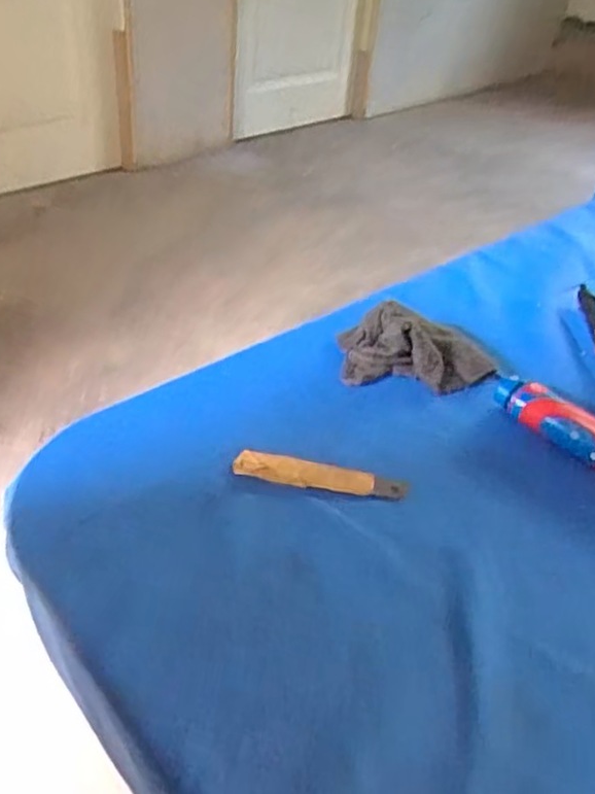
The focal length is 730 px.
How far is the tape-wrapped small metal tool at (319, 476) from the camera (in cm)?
48.3
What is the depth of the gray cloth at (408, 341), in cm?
57.8
